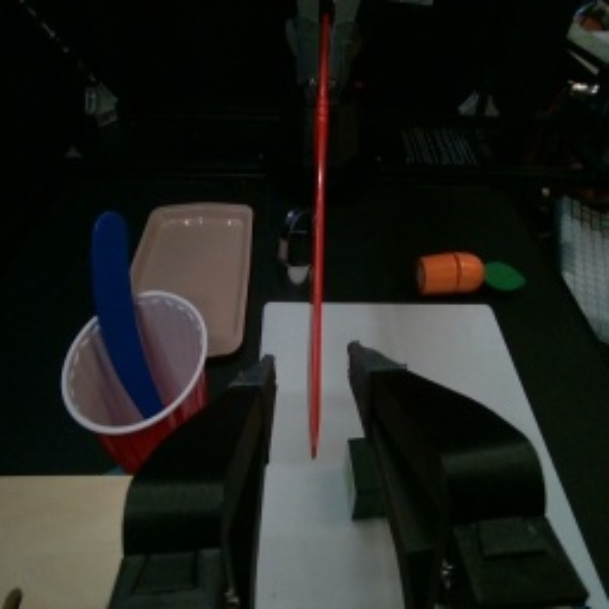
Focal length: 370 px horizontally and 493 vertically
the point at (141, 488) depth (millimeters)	71
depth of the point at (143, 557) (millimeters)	69
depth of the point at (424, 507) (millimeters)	106
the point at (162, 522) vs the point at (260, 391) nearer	point at (162, 522)
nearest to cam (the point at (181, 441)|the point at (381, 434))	point at (181, 441)
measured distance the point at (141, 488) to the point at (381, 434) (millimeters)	75
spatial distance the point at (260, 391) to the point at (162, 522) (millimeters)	46
